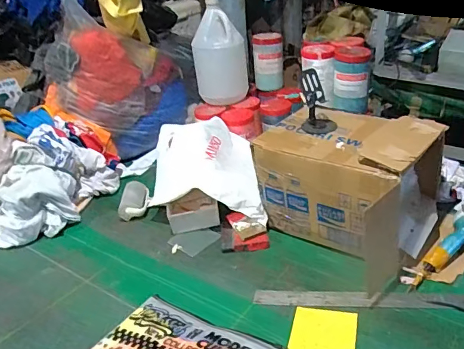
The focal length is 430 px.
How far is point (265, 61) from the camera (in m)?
1.363
